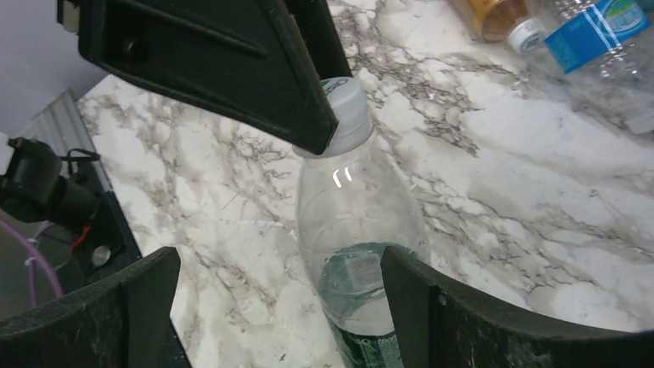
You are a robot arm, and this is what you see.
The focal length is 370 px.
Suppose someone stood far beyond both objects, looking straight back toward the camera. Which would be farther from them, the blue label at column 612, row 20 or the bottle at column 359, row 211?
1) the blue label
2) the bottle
2) the bottle
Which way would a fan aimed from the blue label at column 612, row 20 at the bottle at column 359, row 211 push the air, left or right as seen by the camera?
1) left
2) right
1) left
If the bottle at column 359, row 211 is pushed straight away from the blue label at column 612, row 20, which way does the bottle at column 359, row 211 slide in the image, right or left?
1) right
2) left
2) left
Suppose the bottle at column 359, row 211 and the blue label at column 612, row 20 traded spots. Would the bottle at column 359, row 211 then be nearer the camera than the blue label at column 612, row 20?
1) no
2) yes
1) no
